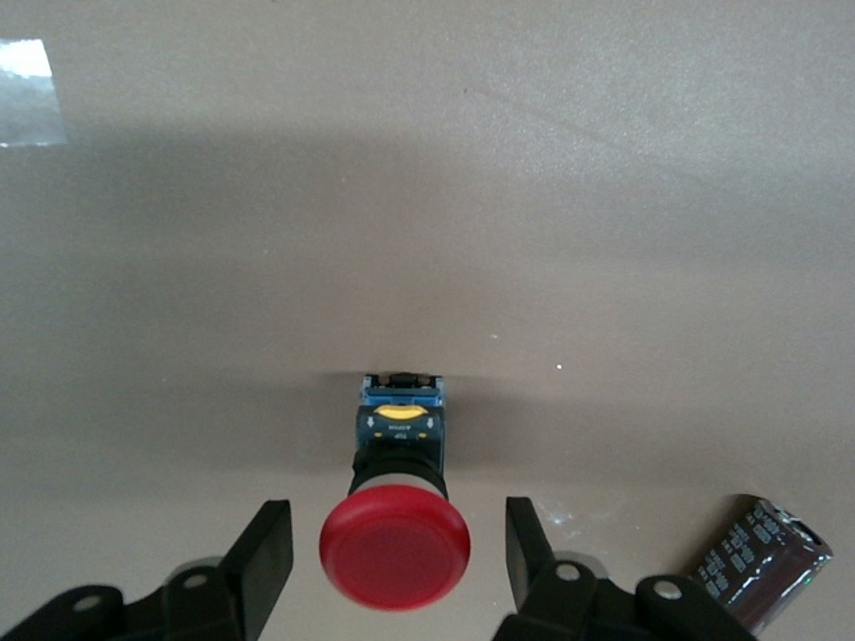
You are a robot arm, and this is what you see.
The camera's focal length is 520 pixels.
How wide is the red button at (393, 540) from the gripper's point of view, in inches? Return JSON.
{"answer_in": 1.5}
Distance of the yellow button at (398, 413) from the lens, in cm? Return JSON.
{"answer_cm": 16.0}
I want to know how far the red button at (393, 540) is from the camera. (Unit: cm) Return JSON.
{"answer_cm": 12.5}
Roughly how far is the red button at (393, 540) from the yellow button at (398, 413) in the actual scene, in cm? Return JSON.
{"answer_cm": 4.3}
